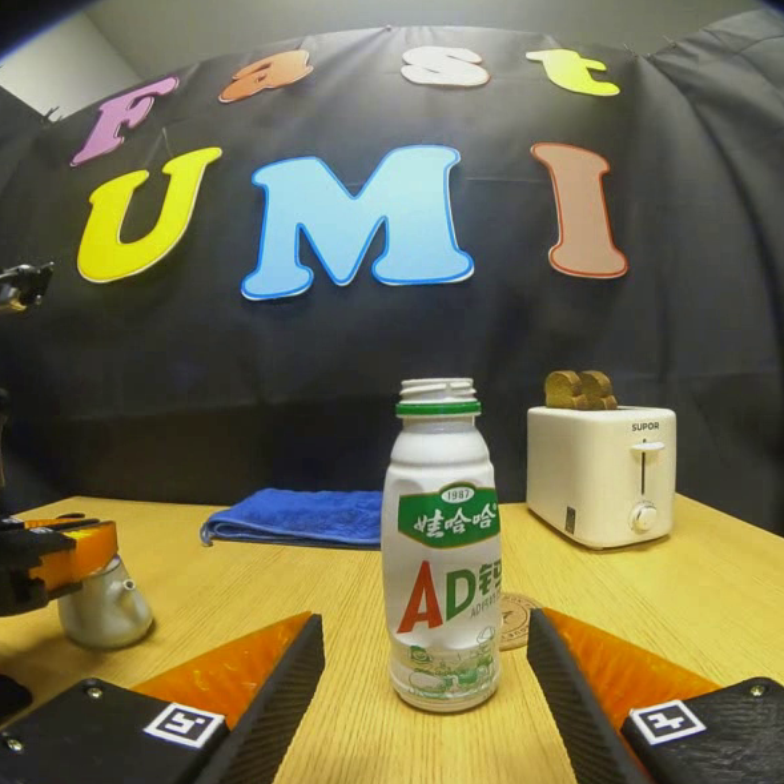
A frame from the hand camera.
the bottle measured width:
5.5 cm
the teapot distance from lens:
21.9 cm
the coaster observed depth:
29.8 cm
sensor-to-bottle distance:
18.0 cm
